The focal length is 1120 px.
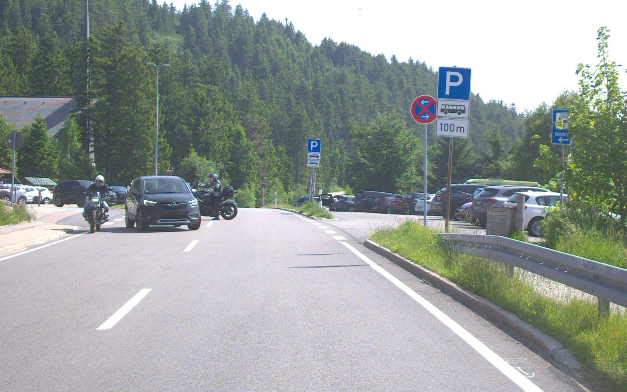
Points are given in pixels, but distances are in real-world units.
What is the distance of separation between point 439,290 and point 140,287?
4104 millimetres

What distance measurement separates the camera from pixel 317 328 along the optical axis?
11.3 meters

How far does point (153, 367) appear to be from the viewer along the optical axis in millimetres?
8964

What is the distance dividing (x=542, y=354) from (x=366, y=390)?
2325 millimetres

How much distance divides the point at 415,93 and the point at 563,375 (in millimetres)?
14857

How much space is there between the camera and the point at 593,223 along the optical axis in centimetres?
2120

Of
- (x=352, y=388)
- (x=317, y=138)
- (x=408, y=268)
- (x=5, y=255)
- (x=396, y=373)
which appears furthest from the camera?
(x=317, y=138)

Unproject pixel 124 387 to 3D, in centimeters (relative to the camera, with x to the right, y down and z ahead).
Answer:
(-135, 140, 809)

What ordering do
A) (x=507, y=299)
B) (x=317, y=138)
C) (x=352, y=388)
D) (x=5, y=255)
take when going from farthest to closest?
(x=317, y=138), (x=5, y=255), (x=507, y=299), (x=352, y=388)

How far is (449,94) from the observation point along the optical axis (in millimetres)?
20219

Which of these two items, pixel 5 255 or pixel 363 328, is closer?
pixel 363 328

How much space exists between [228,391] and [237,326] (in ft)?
11.6

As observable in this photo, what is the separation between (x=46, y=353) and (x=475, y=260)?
801 cm

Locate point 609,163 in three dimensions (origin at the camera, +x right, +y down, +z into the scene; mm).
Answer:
(5840, -561, 21891)

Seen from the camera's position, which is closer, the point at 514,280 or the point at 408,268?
the point at 514,280

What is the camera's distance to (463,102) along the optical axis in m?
20.2

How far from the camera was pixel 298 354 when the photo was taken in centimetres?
978

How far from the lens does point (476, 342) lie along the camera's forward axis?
10.5 m

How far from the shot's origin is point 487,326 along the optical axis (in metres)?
11.4

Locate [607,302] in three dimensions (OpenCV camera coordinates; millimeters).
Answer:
(2628, 975, 9928)

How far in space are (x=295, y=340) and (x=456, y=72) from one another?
10.8 m

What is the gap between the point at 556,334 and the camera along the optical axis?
33.1ft

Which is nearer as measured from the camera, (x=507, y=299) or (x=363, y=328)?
(x=363, y=328)
